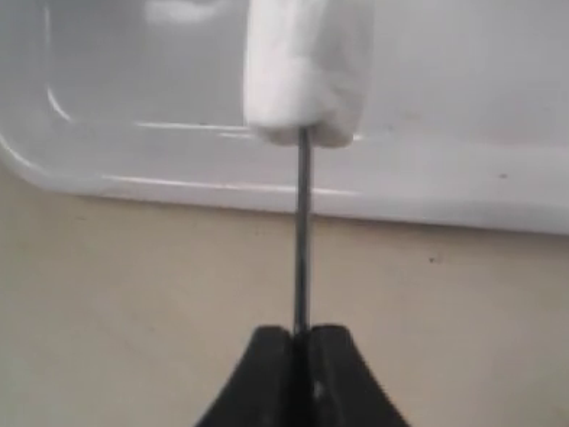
### From the camera, how far is the spot at pixel column 458, row 74? Roughly is fine.
16 cm

### Is the spot at pixel column 18, row 204 nearer to the camera than the spot at pixel column 325, row 352, or the other way round?
the spot at pixel column 325, row 352

### how far away is the spot at pixel column 549, row 348 from the camera in this shot
Roughly is fine.
16 cm

